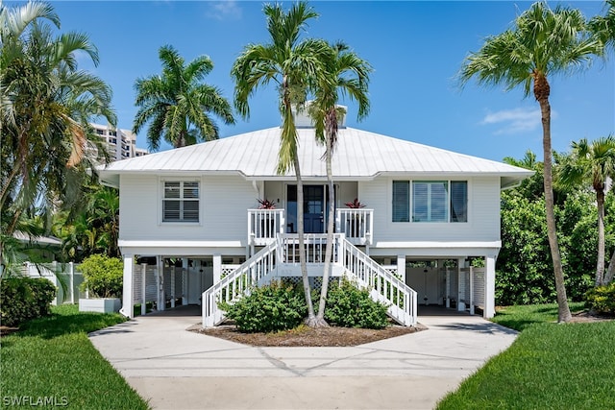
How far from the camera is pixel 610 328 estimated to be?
39.0ft

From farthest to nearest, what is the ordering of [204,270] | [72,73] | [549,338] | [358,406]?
[204,270] → [72,73] → [549,338] → [358,406]

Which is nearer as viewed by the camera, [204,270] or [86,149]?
[86,149]

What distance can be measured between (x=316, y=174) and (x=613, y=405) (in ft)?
40.4

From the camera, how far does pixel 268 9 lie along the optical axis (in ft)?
44.4

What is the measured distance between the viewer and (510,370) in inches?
348

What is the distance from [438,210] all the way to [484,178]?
1.82 meters

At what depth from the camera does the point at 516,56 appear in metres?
13.6

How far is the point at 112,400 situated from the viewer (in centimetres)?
728

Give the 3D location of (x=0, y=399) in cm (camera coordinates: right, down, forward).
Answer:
(-375, 239, 712)

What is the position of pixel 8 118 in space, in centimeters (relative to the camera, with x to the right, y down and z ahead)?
(-624, -180, 1214)

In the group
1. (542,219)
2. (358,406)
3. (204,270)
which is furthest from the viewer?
(204,270)

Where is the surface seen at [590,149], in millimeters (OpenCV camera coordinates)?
(8897, -1752, 18297)

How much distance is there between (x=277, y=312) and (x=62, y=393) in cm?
694

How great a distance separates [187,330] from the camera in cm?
1510

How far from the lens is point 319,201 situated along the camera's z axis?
64.6 ft

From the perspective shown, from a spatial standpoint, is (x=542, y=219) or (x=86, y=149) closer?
(x=86, y=149)

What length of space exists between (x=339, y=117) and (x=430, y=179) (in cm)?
502

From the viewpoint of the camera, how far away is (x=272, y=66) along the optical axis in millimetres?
14008

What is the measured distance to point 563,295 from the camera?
1437 centimetres

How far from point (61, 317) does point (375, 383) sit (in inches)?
412

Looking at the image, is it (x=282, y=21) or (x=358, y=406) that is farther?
(x=282, y=21)

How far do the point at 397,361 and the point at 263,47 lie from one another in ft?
25.3
